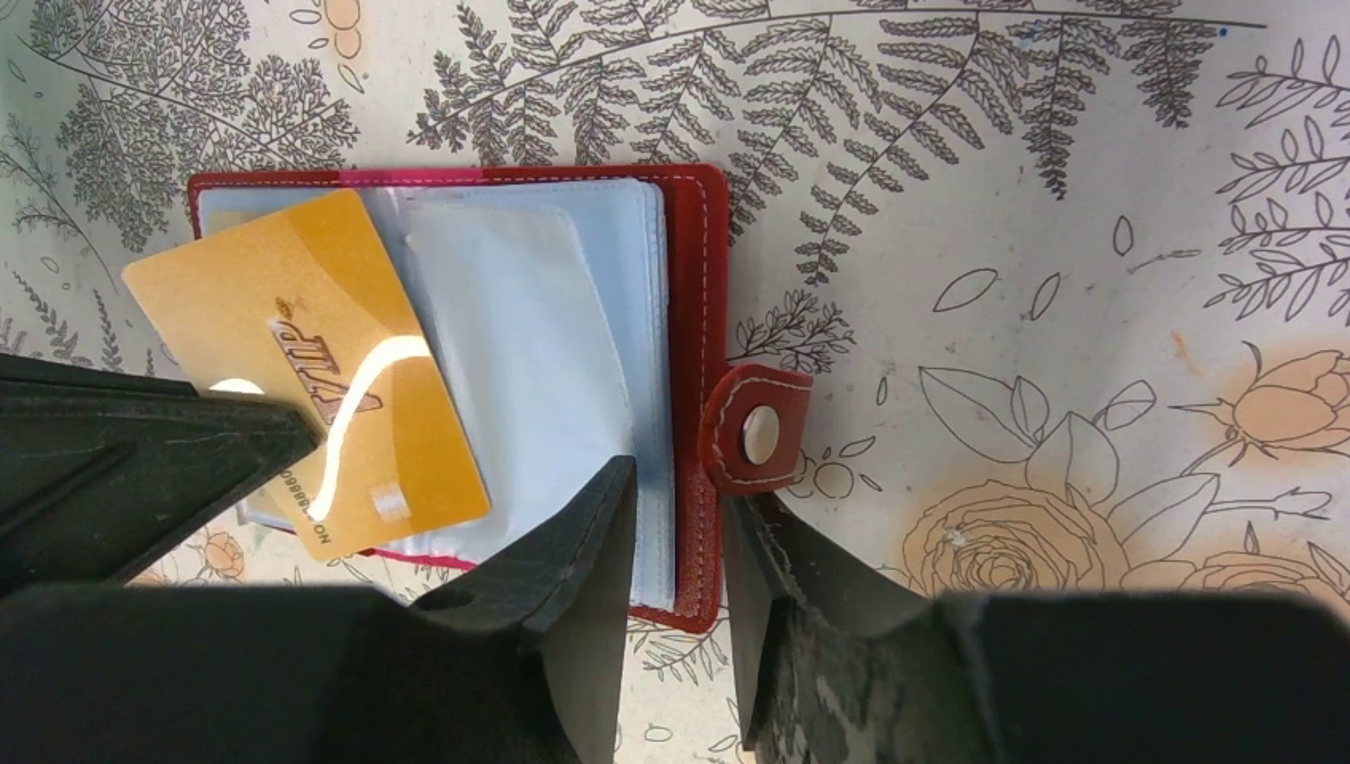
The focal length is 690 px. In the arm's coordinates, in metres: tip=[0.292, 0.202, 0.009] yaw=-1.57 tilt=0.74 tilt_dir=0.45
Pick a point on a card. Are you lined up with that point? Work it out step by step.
Card: pixel (274, 301)
Going straight down, the gripper lands at: (677, 474)
Error right in the image: about -0.094 m
Error up in the image: about 0.037 m
Image right, in the arm's axes = (cos(yaw), sin(yaw)) = (cos(-1.57), sin(-1.57)) = (0.001, -1.000)
Image up, in the arm's axes = (-sin(yaw), cos(yaw)) = (1.000, 0.001)
Move = error right * image right + error up * image up = -0.094 * (0.001, -1.000) + 0.037 * (1.000, 0.001) = (0.037, 0.094) m
Goal = tip + move = (0.292, 0.202) + (0.037, 0.094) = (0.329, 0.296) m
Length of the move = sqrt(0.037^2 + 0.094^2) = 0.101 m
Lined up (within 0.02 m)? 0.101 >= 0.02, so no
